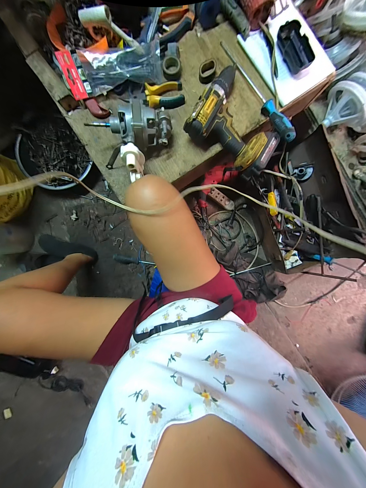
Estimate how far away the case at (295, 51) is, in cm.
40.2
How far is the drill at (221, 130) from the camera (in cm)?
39.8
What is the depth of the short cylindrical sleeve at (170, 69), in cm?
41.8
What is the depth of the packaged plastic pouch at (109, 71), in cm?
39.4
